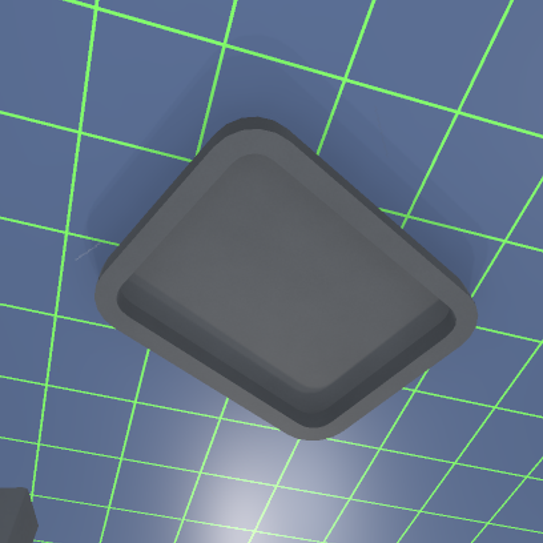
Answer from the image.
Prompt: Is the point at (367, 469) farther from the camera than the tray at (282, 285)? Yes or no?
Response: yes

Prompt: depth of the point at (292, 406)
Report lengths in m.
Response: ~0.256 m

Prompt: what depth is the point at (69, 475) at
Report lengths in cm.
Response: ~27.9 cm

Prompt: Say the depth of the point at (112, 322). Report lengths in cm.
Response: ~21.7 cm

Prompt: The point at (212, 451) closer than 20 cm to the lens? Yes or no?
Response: no

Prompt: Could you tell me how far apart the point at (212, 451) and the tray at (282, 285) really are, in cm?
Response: ~10.0 cm

